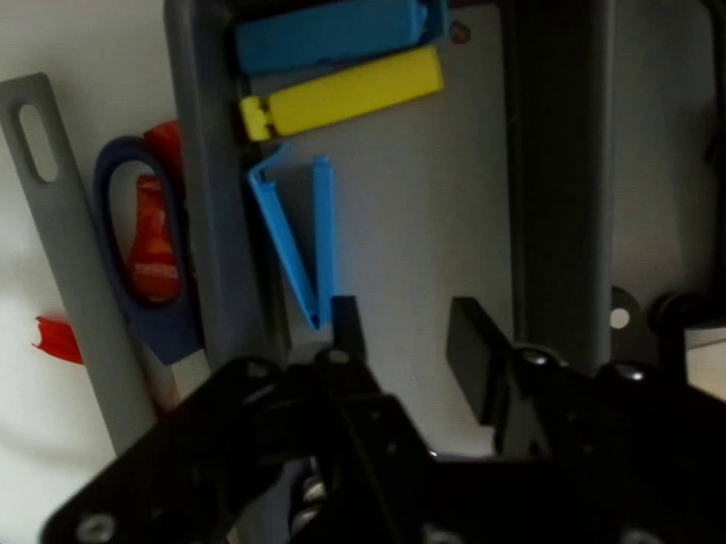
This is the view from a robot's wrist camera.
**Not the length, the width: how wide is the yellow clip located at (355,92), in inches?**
0.6 in

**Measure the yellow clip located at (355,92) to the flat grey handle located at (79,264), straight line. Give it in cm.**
10.9 cm

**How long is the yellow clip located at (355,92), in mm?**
62 mm

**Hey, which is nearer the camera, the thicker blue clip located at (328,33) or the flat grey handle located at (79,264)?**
The thicker blue clip

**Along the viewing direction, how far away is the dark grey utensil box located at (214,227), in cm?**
15.1 cm

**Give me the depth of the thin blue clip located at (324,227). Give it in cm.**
17.7 cm

